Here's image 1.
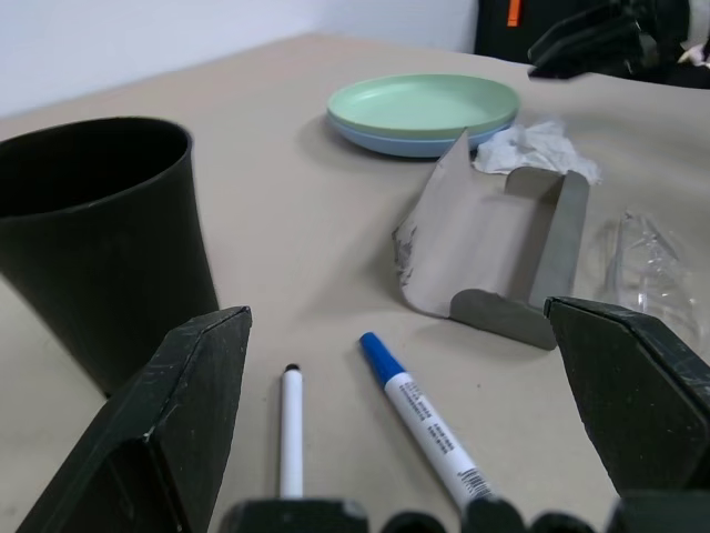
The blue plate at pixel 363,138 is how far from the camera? Close to 36.5 cm.
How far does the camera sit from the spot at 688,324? 21.4 cm, roughly.
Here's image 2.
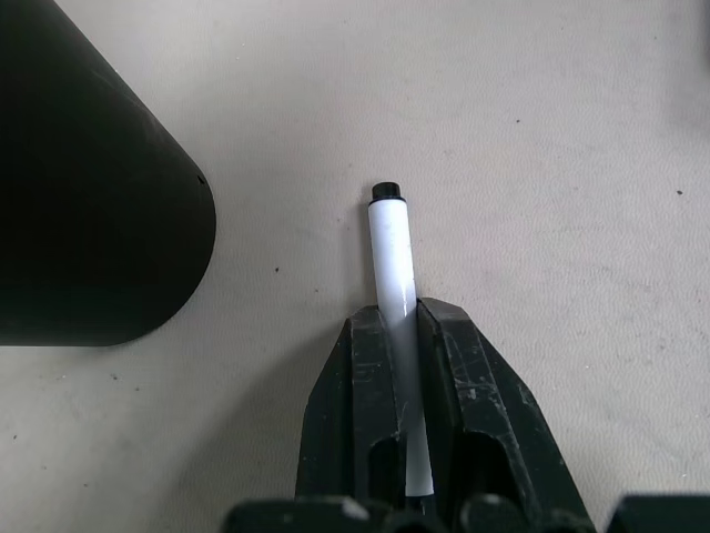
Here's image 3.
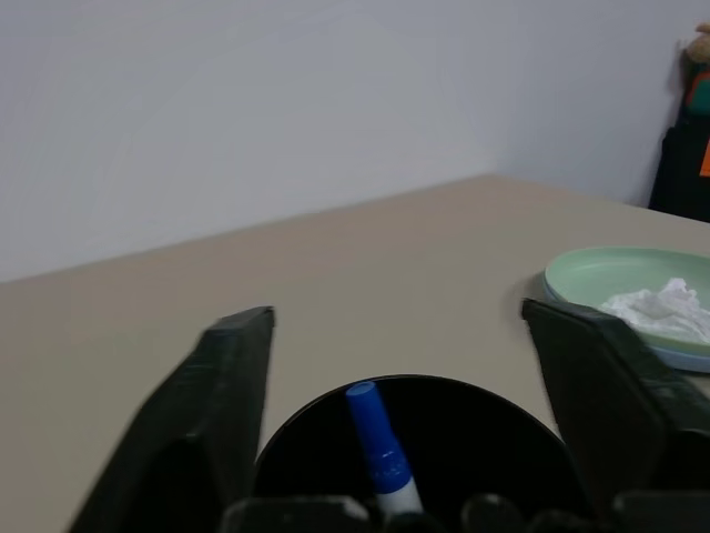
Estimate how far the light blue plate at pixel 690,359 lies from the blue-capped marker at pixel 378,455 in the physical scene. approx 27.2 cm
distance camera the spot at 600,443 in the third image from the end I'd say 8.2 cm.
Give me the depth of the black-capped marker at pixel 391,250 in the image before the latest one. 10.7 cm or so.
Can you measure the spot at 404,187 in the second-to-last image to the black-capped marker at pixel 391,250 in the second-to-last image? About 2.0 cm apart.
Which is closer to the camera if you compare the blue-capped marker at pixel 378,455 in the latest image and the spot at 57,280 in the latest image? That would be the blue-capped marker at pixel 378,455 in the latest image.
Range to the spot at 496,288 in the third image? Roughly 40.5 cm.
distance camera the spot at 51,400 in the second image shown I'd estimate 11.0 cm.
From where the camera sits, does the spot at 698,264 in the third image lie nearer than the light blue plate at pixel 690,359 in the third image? no
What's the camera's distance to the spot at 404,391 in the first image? It's roughly 18.4 cm from the lens.
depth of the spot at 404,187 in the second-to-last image The depth is 11.6 cm.
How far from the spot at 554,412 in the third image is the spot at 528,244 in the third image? Straight line: 44.0 cm.
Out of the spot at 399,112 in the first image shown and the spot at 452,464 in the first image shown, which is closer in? The spot at 452,464 in the first image shown is closer.
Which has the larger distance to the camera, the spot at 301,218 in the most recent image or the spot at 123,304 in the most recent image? The spot at 301,218 in the most recent image lies farther out.
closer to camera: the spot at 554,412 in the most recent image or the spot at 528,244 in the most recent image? The spot at 554,412 in the most recent image is the nearer one.
